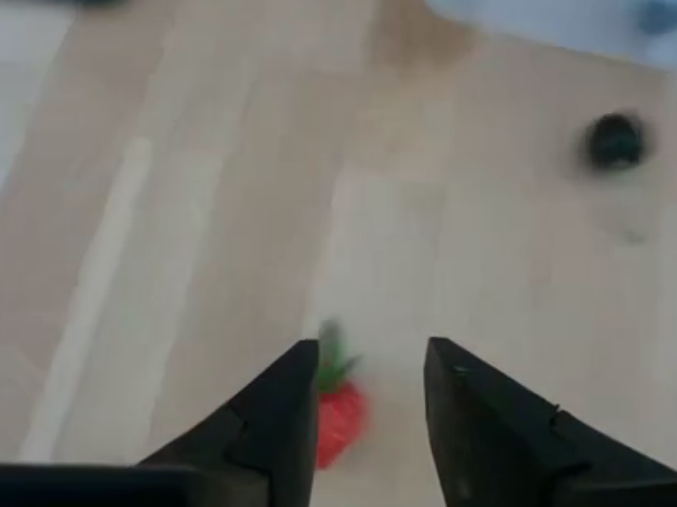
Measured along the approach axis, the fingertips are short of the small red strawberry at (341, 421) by 6.1 centimetres.
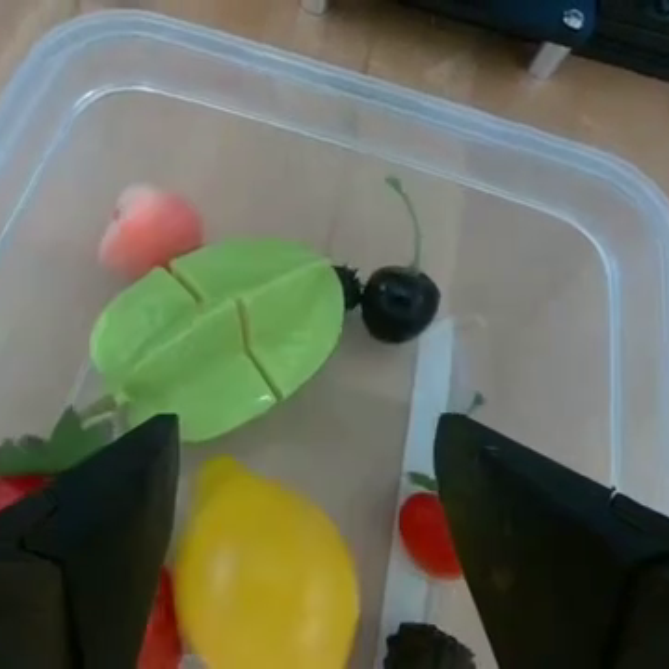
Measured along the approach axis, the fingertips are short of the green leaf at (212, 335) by 4.2 centimetres.
